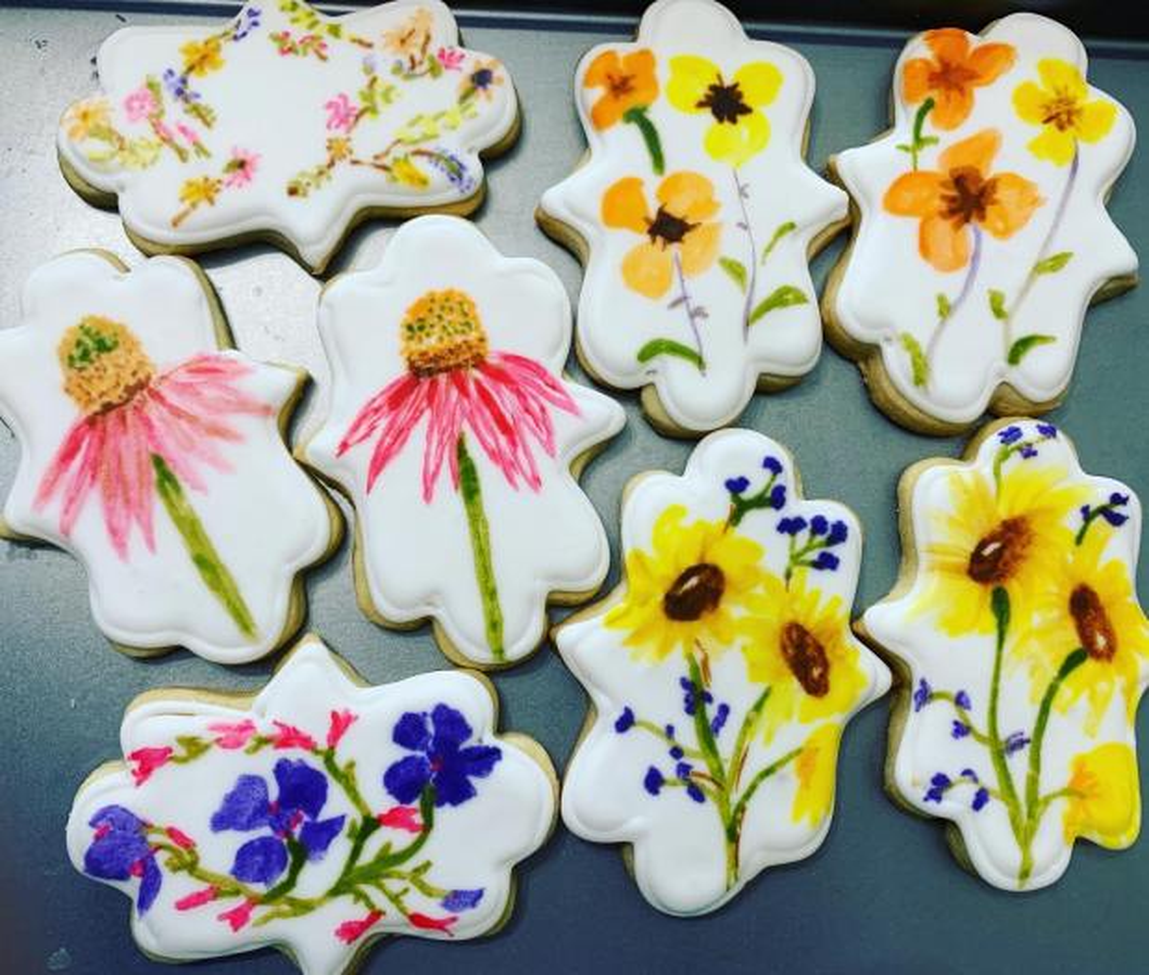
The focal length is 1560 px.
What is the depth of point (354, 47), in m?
0.331
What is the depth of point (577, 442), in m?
0.324
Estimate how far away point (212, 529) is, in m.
0.317
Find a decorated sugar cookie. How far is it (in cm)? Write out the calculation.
Location: (719, 675)
Edges: (679, 912), (757, 434)
Span in pixels = sqrt((757 - 679)**2 + (912 - 434)**2) = 484 px
Real span ~ 10.0 cm
Depth = focal length * real span / span in pixels = 1560 * 10.0 / 484 = 32.2 cm
